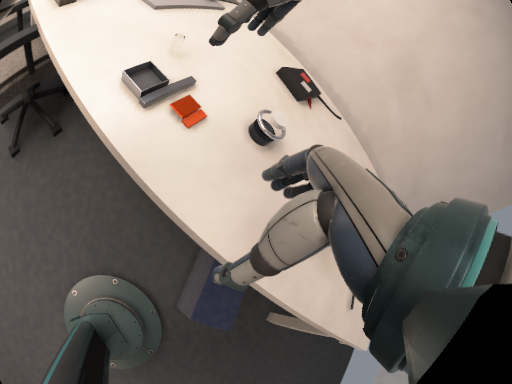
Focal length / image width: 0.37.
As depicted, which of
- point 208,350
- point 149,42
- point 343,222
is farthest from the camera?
point 208,350

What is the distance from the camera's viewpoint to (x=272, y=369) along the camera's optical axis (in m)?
1.04

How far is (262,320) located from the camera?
1.16 metres

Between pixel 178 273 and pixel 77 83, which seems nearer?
pixel 77 83

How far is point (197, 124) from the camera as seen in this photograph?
1.437 feet

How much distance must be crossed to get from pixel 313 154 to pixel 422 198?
6.328 feet

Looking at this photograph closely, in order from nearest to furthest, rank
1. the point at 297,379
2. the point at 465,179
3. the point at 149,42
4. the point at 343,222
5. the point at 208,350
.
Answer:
the point at 343,222
the point at 149,42
the point at 208,350
the point at 465,179
the point at 297,379

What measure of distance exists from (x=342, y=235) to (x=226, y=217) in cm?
36.6

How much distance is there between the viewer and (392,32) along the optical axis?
68.7 cm

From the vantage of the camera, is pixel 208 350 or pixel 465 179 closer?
pixel 208 350

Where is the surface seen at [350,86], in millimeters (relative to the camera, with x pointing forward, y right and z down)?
(1104, 671, -749)

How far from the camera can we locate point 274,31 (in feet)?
3.45

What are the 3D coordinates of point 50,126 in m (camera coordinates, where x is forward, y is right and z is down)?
(0.599, -1.193, -0.380)

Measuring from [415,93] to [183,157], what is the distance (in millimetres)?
1470

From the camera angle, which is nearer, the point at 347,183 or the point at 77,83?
the point at 347,183

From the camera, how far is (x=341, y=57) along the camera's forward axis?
3.253 feet

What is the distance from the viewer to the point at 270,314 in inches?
47.03

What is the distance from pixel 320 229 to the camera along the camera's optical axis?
0.08 meters

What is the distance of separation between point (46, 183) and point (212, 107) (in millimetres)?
1036

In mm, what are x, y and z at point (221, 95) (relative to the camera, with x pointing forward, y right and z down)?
(519, -103, -289)

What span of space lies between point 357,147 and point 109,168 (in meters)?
1.58

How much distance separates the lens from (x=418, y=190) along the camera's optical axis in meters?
1.29
